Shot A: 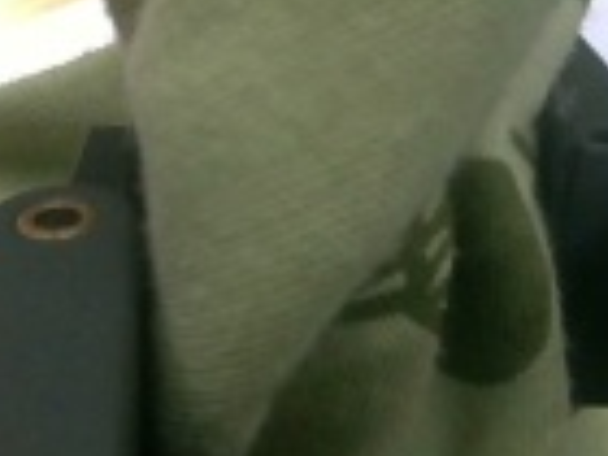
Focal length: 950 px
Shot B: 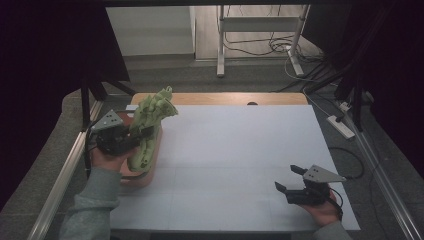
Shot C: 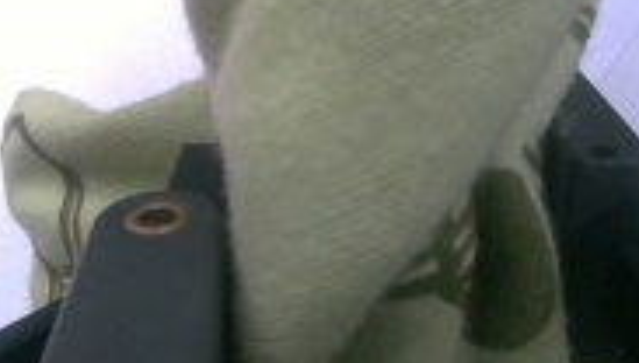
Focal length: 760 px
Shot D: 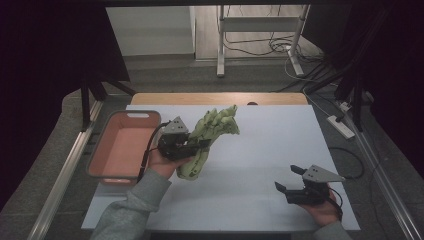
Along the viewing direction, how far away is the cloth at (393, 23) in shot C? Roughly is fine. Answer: 0.07 m
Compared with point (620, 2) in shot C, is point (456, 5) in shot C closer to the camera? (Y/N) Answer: Y
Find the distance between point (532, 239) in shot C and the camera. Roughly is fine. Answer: 0.08 m
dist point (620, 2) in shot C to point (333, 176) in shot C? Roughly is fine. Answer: 0.41 m
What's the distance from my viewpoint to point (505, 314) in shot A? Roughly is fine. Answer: 0.08 m
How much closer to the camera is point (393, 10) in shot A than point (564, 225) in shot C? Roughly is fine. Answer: 0.02 m
